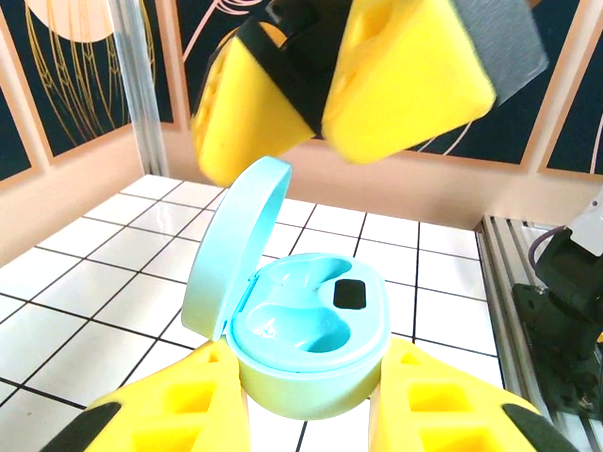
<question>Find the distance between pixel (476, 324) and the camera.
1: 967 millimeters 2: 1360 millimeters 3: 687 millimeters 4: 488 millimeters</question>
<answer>4</answer>
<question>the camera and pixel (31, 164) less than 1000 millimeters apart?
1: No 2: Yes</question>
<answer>2</answer>
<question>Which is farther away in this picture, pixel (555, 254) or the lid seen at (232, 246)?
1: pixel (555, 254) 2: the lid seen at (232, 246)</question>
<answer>1</answer>
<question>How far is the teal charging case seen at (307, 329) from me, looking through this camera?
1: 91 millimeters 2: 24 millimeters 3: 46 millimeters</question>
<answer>1</answer>
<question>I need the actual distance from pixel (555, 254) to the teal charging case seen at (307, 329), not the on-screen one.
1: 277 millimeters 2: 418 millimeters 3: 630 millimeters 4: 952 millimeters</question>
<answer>2</answer>
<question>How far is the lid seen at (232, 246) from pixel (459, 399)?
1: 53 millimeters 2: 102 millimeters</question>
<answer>1</answer>
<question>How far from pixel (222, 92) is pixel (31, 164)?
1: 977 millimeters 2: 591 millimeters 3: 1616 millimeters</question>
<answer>2</answer>
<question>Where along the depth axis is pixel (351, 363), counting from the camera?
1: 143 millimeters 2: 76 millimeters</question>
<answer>2</answer>
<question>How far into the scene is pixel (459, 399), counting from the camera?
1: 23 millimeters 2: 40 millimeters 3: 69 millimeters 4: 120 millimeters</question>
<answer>3</answer>
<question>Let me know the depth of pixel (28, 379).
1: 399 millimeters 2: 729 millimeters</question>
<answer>1</answer>
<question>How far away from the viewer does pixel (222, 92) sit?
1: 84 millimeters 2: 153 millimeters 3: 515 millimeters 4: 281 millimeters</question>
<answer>2</answer>
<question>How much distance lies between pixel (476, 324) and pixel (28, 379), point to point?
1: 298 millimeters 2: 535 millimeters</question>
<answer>2</answer>
